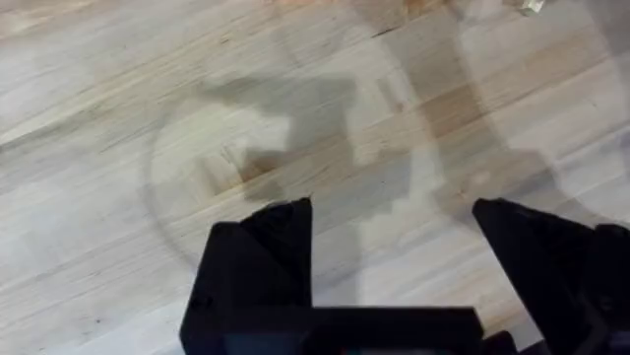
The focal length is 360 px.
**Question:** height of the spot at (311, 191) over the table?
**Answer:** 0.000 m

